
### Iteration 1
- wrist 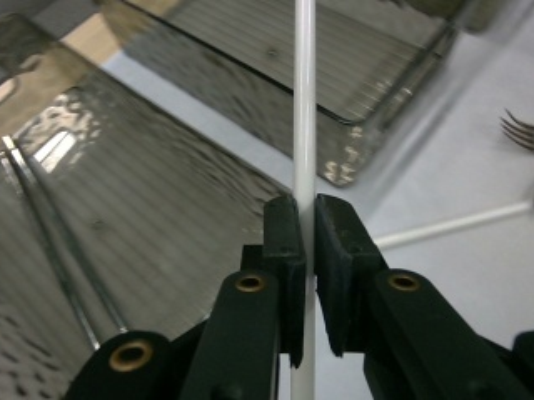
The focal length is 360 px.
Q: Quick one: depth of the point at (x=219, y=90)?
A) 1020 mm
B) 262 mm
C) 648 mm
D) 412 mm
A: B)

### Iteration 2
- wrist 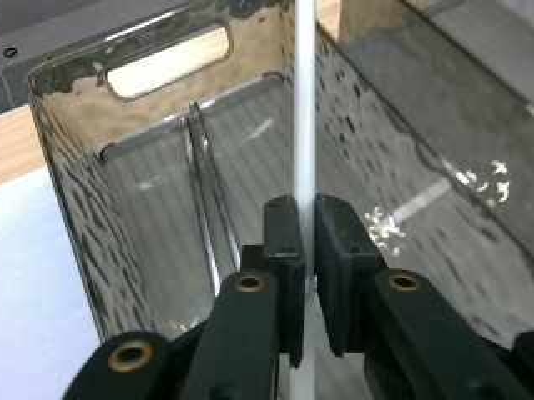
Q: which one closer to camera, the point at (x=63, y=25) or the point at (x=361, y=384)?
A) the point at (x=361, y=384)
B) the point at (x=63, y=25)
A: A)
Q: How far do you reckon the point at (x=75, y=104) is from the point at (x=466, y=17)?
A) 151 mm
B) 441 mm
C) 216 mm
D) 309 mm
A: D)
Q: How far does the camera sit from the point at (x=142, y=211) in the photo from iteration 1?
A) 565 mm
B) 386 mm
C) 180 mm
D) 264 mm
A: D)

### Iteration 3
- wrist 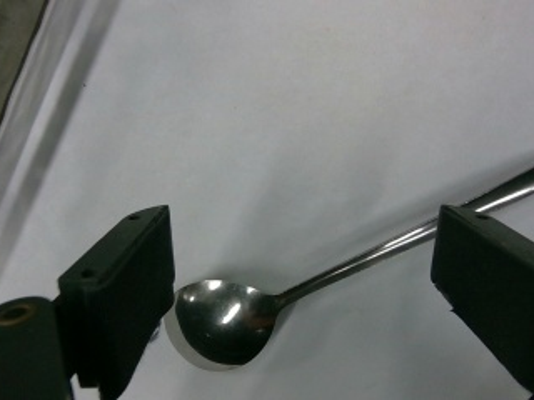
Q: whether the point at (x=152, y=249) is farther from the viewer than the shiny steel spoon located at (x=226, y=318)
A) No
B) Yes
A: A)

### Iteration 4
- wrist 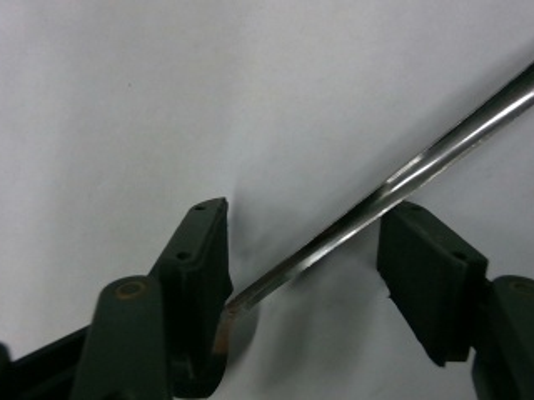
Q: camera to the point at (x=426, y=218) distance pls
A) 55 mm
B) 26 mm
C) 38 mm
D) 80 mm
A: D)
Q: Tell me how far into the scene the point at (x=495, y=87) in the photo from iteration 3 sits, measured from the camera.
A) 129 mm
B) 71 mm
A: A)
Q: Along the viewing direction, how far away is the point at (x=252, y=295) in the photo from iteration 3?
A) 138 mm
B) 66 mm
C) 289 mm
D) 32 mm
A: A)
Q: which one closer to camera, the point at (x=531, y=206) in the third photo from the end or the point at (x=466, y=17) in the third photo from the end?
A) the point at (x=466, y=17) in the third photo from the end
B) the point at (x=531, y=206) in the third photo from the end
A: B)
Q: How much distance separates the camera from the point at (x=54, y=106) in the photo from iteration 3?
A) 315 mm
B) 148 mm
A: B)
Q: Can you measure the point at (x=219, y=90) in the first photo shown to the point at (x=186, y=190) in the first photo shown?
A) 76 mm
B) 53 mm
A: A)
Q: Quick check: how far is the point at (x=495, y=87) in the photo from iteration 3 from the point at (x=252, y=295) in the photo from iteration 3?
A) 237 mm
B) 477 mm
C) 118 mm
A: C)
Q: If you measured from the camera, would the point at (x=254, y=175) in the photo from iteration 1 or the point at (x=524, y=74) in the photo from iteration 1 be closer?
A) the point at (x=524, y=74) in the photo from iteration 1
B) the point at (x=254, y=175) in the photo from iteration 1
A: B)
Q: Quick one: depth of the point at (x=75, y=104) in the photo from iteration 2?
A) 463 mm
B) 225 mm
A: B)
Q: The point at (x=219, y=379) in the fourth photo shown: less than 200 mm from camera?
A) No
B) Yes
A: B)
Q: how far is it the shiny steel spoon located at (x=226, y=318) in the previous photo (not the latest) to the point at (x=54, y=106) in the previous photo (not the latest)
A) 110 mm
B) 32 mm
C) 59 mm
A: A)
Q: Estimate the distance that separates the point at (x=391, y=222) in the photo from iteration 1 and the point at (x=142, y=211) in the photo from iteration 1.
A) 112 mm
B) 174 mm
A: B)
